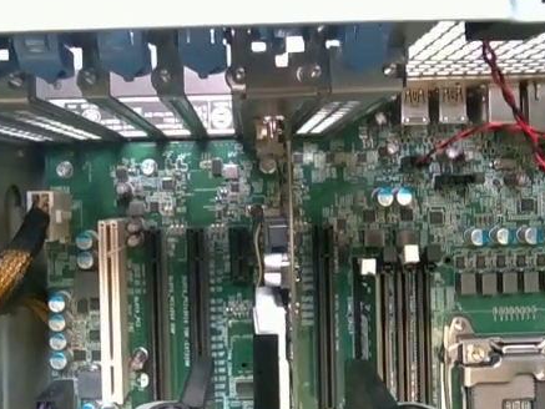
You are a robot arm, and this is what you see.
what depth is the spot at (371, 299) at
approximately 246 mm
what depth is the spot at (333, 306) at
approximately 243 mm
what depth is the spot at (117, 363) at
approximately 228 mm
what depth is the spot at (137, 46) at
approximately 118 mm
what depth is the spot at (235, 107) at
approximately 154 mm
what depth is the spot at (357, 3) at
approximately 92 mm
